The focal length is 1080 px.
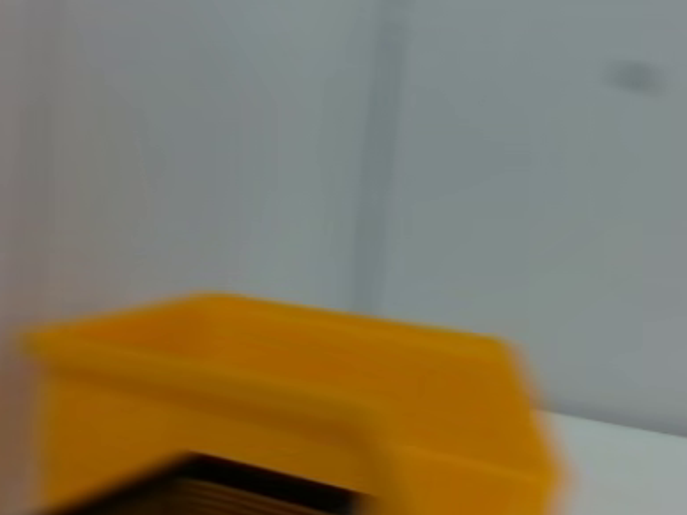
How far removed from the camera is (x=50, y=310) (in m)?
0.563

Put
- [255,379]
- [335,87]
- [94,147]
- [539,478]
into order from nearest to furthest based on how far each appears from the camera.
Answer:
1. [255,379]
2. [539,478]
3. [94,147]
4. [335,87]

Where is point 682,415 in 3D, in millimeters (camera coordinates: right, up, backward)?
(240, -111, -795)

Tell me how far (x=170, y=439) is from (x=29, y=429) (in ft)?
0.497

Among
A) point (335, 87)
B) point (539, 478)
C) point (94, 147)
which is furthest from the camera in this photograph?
point (335, 87)

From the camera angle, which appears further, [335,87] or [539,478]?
[335,87]

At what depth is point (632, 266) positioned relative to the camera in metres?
0.801

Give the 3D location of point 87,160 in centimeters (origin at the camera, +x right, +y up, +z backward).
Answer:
(-13.6, 5.2, -56.8)

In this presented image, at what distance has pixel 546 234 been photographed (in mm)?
825

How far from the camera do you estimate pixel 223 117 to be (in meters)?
0.674

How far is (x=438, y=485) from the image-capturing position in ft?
1.705

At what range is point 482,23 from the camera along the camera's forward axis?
0.835 meters

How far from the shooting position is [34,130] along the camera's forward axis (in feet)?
1.740

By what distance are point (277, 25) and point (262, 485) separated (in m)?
0.425

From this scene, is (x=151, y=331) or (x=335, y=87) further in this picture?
(x=335, y=87)

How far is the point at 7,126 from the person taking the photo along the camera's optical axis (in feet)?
1.688

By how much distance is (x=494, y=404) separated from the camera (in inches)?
20.03

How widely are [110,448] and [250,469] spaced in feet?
0.426

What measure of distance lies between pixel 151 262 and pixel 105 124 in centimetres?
9.5

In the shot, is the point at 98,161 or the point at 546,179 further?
the point at 546,179

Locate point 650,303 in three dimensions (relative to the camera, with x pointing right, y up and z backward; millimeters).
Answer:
(221, -33, -798)

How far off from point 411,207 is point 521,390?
37.7cm

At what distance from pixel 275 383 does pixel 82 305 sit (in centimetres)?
20.2
